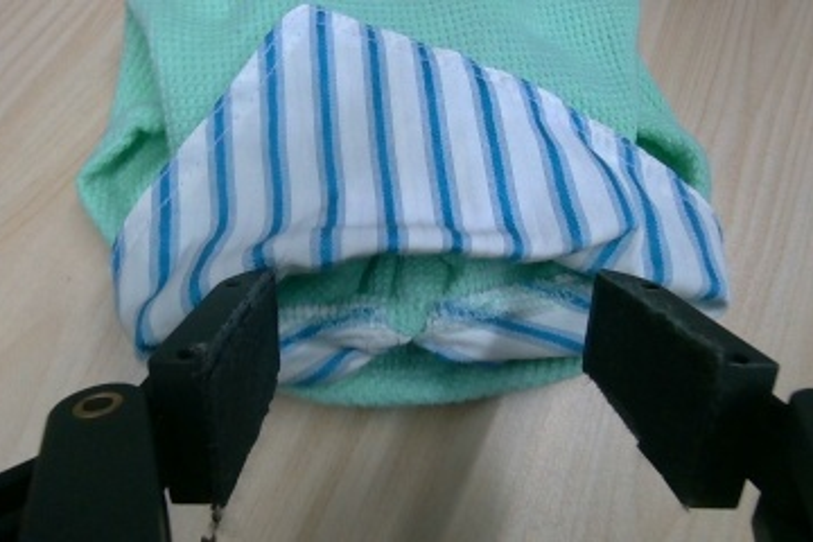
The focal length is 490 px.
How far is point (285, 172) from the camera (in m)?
0.106
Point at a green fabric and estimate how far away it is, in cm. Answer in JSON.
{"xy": [561, 41], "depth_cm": 16.3}
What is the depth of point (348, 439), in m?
0.129
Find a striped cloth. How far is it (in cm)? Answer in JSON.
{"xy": [376, 147], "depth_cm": 10.9}
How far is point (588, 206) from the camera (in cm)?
10.8
